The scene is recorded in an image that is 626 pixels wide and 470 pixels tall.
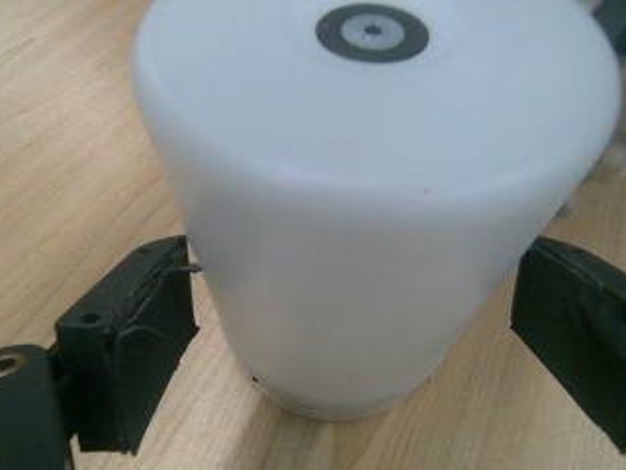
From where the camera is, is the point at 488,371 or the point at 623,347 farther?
the point at 488,371

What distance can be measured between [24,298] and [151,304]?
0.433 ft

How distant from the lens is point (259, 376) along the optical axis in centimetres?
13.8

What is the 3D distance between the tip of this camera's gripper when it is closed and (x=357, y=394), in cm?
4.1

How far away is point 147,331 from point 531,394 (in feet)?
0.474

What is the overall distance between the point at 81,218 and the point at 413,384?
162 millimetres

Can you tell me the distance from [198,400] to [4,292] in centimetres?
9.6

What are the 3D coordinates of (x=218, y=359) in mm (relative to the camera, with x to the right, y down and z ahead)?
(-36, 48, 162)

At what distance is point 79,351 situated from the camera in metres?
0.065

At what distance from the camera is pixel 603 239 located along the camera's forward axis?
0.198 m

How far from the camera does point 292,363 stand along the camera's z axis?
10.8 cm

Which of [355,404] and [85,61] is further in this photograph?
[85,61]

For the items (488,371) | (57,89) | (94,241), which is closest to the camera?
(488,371)

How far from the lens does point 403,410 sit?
154mm

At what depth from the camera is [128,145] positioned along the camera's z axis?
0.223 metres

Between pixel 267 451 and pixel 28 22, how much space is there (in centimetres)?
31.4

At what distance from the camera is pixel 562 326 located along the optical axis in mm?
79

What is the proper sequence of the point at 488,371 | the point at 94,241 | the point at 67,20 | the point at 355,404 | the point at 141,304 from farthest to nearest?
the point at 67,20
the point at 94,241
the point at 488,371
the point at 355,404
the point at 141,304

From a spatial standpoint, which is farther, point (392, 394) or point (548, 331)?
point (392, 394)

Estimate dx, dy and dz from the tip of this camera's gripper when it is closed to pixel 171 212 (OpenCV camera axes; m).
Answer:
(-0.075, -0.018, 0.086)

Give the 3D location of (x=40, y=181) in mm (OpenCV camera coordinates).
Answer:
(-135, -27, 207)

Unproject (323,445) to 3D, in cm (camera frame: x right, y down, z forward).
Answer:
(0.4, 7.3, 14.7)

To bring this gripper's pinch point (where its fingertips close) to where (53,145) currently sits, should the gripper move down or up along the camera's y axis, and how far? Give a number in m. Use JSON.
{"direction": "up", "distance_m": 0.054}

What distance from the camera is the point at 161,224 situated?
0.195m

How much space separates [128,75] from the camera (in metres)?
0.256

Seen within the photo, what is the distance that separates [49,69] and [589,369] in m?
0.305

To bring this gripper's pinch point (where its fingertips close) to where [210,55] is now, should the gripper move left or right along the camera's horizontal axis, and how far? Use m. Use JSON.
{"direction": "left", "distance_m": 0.022}
